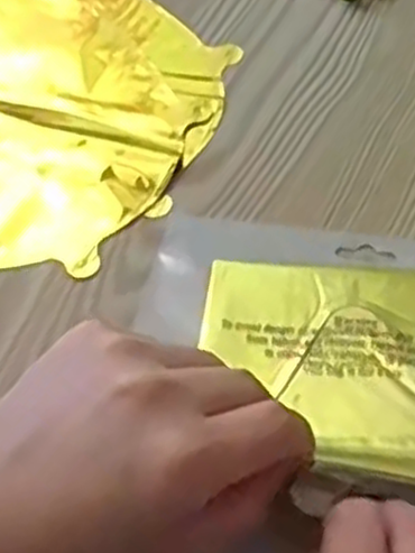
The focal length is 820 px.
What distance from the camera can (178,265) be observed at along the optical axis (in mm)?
394

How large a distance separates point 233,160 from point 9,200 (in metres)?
0.117

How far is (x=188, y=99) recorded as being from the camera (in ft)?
1.484

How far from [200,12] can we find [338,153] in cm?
13.4

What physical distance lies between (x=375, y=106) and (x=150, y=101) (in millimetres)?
124

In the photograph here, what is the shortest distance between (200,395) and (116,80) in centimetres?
26.8

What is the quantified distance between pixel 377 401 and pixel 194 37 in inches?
10.10

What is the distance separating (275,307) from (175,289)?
51 mm

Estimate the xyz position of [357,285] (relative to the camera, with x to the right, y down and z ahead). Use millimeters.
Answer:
(67, 4, 365)

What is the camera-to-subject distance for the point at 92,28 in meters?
0.494

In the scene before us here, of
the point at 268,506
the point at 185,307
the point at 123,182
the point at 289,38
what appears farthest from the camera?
the point at 289,38

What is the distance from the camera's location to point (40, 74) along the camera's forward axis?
1.575 ft

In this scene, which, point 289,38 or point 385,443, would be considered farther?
point 289,38

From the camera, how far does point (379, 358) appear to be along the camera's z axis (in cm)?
33.5

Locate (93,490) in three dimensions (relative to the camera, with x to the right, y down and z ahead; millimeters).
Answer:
(-31, 60, 238)

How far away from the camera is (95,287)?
0.397m

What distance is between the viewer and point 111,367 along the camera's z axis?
253 mm

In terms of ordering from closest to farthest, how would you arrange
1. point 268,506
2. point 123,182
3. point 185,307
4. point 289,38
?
point 268,506 → point 185,307 → point 123,182 → point 289,38

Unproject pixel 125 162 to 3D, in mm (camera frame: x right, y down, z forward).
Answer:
(-43, -60, 430)

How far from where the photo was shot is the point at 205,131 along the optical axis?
17.18 inches

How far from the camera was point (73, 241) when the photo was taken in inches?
16.12

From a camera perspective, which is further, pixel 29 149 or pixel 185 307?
pixel 29 149

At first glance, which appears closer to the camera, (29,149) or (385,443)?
(385,443)
